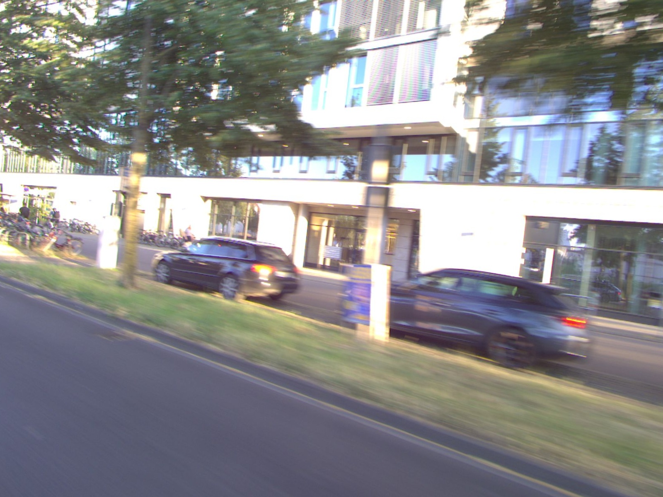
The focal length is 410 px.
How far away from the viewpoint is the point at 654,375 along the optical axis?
724cm

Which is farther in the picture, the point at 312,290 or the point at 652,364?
the point at 312,290

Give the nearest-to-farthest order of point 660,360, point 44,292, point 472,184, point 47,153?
1. point 44,292
2. point 660,360
3. point 47,153
4. point 472,184

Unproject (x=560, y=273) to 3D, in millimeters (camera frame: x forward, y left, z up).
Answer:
(16046, -9255, -976)

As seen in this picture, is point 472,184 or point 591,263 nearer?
point 591,263

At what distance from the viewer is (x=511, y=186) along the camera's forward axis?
56.2ft

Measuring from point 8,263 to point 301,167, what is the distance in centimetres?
1525

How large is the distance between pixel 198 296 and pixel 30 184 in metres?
44.1

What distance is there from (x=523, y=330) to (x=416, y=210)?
1394cm

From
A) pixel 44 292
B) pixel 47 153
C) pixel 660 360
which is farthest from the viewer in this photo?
pixel 47 153

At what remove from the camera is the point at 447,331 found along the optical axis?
22.5 ft

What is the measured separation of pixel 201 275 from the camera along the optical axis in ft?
33.0

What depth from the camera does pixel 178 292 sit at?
9.57 metres

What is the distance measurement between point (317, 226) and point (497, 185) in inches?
487

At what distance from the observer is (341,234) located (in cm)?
2856

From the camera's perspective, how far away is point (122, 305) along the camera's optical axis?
22.5ft

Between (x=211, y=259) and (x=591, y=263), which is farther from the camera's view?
(x=591, y=263)

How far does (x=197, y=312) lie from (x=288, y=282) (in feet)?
9.86

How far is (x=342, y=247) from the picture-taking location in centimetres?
2874

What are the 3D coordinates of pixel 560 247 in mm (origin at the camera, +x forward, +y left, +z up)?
(15866, -9133, 55)

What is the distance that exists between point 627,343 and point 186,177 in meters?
27.2

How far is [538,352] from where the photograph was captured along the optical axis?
610 centimetres

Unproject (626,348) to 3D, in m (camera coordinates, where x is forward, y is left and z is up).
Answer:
(9.50, -7.16, -2.34)
